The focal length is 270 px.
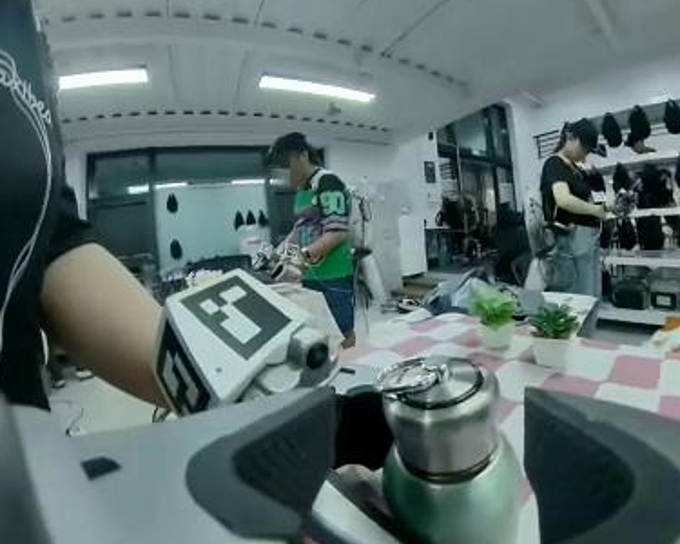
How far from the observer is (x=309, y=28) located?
1.922 m

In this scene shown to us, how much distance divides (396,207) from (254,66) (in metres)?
2.819

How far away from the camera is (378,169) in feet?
14.586

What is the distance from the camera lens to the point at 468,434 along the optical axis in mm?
93

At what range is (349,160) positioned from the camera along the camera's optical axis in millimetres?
4270

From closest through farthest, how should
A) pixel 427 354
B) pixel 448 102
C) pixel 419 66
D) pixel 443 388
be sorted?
pixel 443 388, pixel 427 354, pixel 419 66, pixel 448 102

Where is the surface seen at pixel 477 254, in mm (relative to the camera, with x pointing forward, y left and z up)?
(4769, -2612, 324)

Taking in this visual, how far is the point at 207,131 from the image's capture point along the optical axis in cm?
359.6

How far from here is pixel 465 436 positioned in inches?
3.66

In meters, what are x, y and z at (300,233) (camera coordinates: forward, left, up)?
(1.584, 0.228, 0.217)

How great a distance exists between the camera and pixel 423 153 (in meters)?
4.496

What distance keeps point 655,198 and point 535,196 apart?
3.413 feet

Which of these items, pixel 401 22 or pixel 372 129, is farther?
pixel 372 129

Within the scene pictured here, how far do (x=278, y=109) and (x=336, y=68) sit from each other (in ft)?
3.937

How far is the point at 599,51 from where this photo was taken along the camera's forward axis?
1357 mm

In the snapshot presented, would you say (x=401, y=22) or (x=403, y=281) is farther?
(x=403, y=281)

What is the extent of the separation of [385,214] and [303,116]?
6.270 ft

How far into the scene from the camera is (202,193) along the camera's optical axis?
12.542 ft

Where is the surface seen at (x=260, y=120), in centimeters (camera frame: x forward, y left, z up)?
(366.7, 121.3, 207.8)

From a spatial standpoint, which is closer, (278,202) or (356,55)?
(356,55)

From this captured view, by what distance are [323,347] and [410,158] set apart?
509.2 cm

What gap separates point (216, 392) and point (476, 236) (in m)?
5.330

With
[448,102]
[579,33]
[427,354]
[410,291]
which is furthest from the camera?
[410,291]
